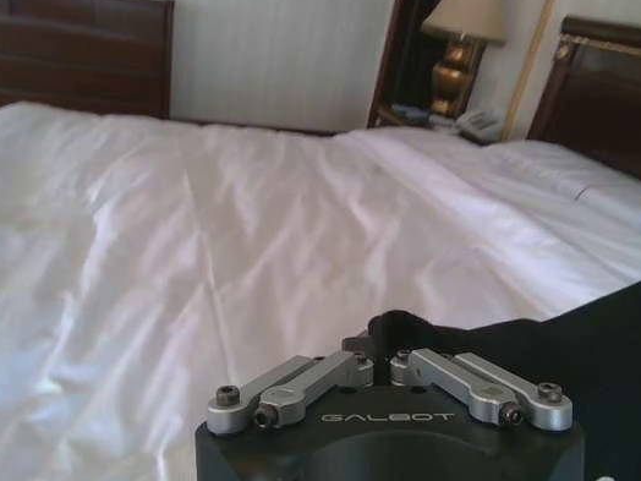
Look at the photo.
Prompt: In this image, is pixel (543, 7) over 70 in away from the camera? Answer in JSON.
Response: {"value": true}

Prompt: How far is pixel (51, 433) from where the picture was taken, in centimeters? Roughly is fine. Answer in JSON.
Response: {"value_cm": 52}

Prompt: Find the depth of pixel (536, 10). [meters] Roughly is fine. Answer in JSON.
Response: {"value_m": 2.23}

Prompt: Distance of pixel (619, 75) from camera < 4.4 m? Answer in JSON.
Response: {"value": true}

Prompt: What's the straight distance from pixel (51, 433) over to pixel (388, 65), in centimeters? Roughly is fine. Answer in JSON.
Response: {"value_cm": 348}

